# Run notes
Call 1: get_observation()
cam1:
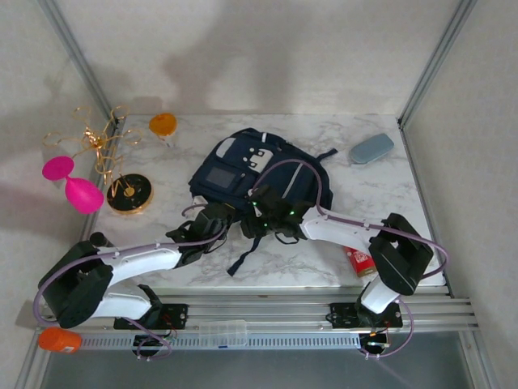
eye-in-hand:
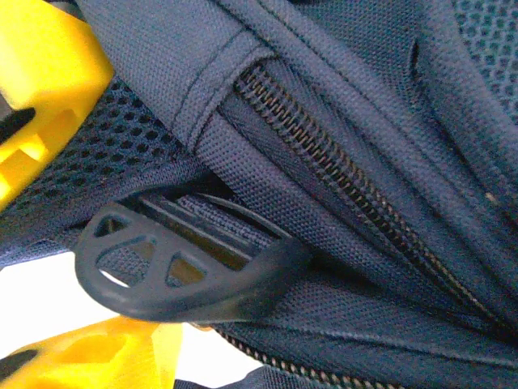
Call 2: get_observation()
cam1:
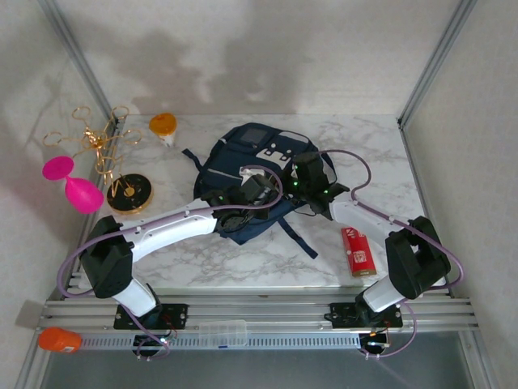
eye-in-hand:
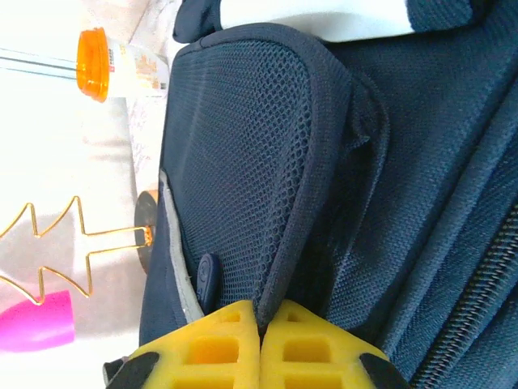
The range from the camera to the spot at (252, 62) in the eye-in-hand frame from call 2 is 9.8 centimeters.
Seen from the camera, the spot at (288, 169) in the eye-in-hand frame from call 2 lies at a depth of 7.8 centimeters.
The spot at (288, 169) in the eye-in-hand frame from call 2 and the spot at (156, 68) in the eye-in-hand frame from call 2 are 46.1 centimeters apart.
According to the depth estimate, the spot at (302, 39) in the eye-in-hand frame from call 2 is 8.2 centimeters from the camera.
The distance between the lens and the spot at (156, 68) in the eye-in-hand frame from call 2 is 47.0 centimeters.
